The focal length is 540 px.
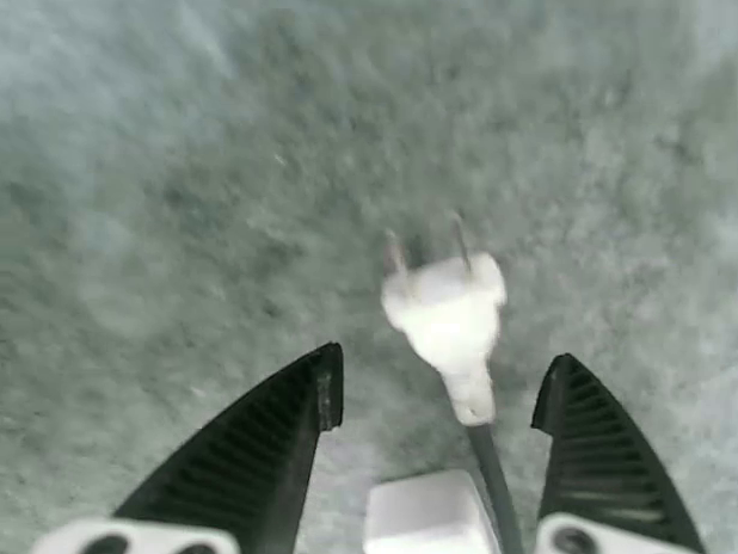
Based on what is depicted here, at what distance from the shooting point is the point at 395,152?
10.5cm

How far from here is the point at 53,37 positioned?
98mm

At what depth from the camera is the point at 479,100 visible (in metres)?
0.099

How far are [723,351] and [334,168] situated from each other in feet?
0.322

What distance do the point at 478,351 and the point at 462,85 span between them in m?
0.055

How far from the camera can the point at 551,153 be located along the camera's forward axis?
0.103 metres

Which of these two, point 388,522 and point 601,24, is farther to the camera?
point 388,522

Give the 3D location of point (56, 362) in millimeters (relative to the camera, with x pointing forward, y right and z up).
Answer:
(136, -77, -21)

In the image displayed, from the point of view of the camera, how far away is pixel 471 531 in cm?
12.9

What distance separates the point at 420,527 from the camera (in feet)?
0.433

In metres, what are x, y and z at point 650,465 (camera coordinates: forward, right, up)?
(0.088, 0.046, -0.031)

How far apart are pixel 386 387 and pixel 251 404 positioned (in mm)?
39

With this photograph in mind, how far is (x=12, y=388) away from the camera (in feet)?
0.463

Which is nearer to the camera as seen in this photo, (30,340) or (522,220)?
(522,220)

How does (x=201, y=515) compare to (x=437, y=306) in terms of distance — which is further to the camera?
(x=437, y=306)

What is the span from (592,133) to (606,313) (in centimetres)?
4.1

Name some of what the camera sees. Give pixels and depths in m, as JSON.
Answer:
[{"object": "grey worktop", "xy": [160, 168], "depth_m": 0.109}, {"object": "white two-prong plug", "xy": [446, 309], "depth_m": 0.110}]

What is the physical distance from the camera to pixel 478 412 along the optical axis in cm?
12.7
